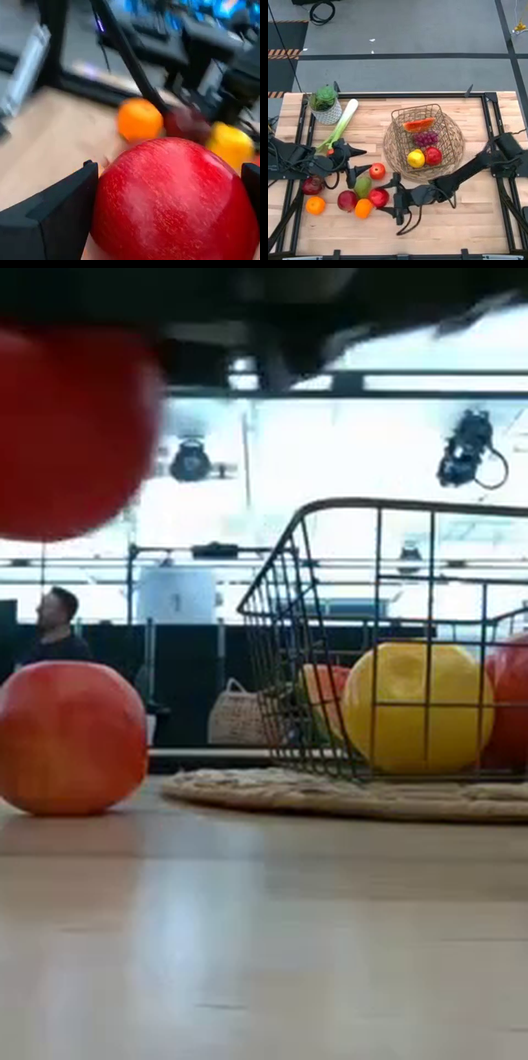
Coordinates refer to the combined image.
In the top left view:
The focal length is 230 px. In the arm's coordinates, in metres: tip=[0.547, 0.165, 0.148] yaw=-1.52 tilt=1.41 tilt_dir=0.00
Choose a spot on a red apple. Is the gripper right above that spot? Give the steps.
Red apple: pixel (172, 191)
Going straight down, the gripper lands at: (173, 171)
Offset right in the image ≈ -0.007 m
Offset up in the image ≈ -0.026 m
Image right, in the arm's axes = (cos(yaw), sin(yaw)) = (cos(-1.52), sin(-1.52)) = (0.051, -0.999)
Image up, in the arm's axes = (-sin(yaw), cos(yaw)) = (0.999, 0.051)
Move = offset right · image right + offset up · image up = -0.007 · (0.051, -0.999) + (-0.026) · (0.999, 0.051) = (-0.026, 0.006) m
New position = tip + move = (0.547, 0.165) + (-0.026, 0.006) = (0.521, 0.171) m
Distance to move = √((-0.026)² + 0.006²) = 0.027 m
Lined up (within 0.02 m)? 0.027 ≥ 0.02, so no
